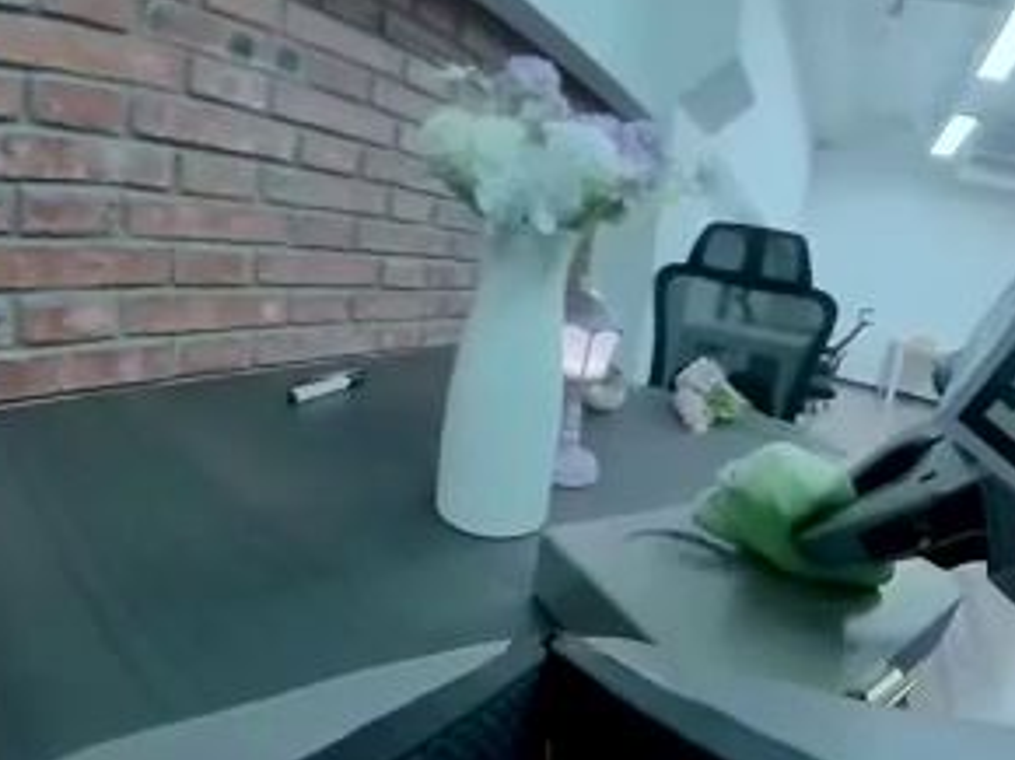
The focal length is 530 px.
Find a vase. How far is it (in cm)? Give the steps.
Pixel: (505, 383)
Opposite edges: (453, 375), (561, 391)
Span in pixels = sqrt((561 - 453)**2 + (391 - 375)**2) = 109 px
Real span ~ 8.0 cm
Distance = focal length * real span / span in pixels = 530 * 8.0 / 109 = 38.9 cm
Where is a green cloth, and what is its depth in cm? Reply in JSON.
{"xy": [771, 488], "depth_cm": 28.5}
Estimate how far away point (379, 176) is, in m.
0.836
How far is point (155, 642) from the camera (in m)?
0.230
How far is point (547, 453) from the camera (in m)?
0.411
